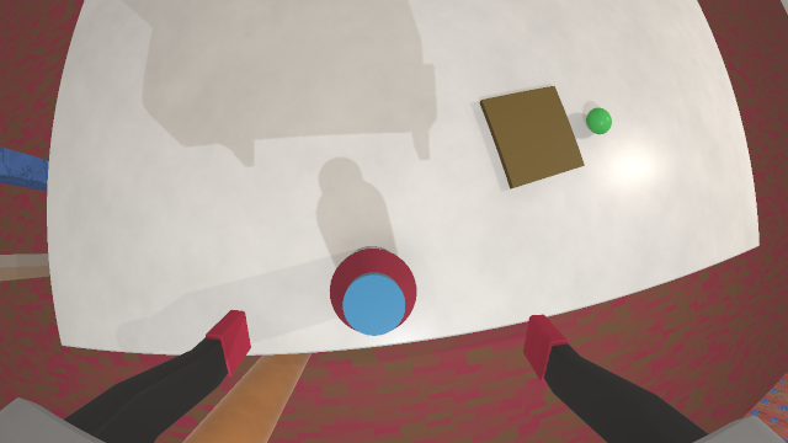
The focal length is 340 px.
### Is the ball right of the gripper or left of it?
Relative to my fingers, the ball is on my right.

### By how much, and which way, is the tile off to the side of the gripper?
The left/right displacement of the tile relative to the tool tip is 0.137 m right.

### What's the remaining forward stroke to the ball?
Along where the gripper points, the separation between its tips and the ball is 0.199 m.

